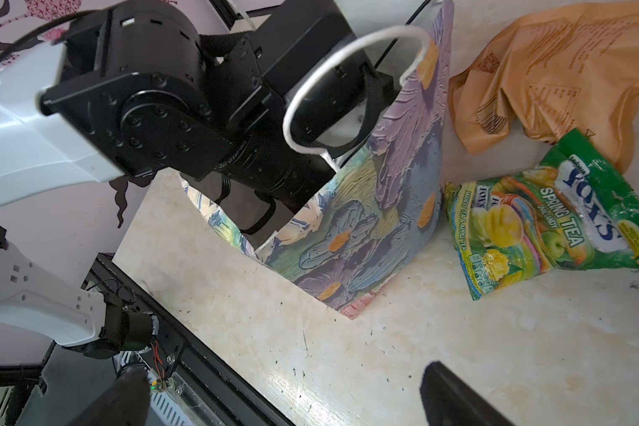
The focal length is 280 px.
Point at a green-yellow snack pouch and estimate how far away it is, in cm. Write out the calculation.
Location: (564, 215)
Edge pixels: (551, 149), (574, 269)
Apparent span = √((574 − 551)² + (269 − 149)²) = 122 px
Physical span ≈ 12.3 cm
Distance = focal length × physical span ÷ apparent span = 280 × 12.3 ÷ 122 = 28.2 cm
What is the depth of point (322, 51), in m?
0.150
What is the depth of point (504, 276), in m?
0.293
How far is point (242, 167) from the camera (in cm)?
19.4
